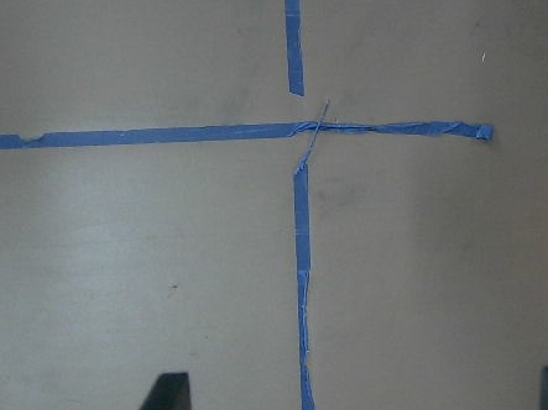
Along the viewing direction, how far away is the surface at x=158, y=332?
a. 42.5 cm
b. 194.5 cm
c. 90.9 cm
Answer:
a
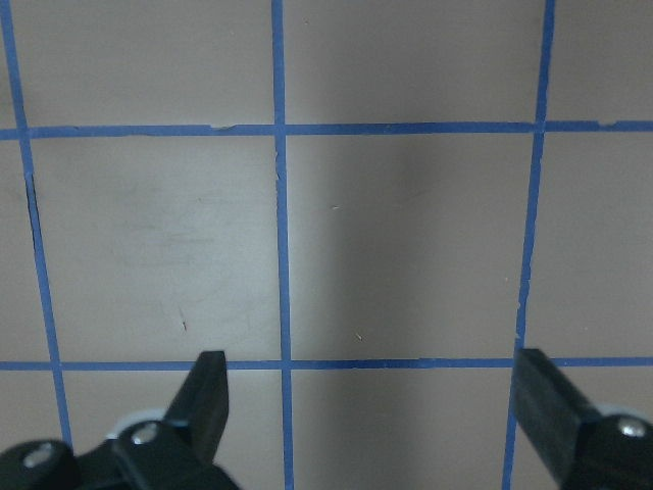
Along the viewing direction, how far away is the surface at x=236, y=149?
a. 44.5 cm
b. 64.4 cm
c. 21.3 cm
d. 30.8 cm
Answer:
a
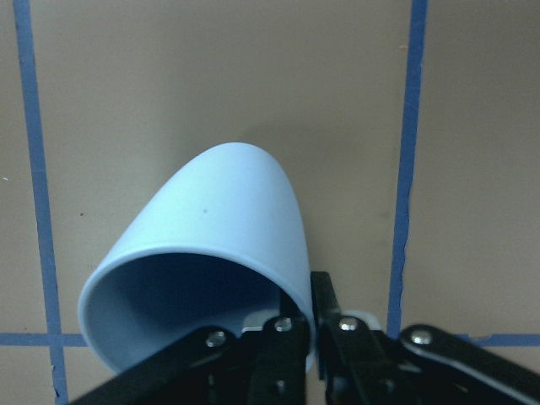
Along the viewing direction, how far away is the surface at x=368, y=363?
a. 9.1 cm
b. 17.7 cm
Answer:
a
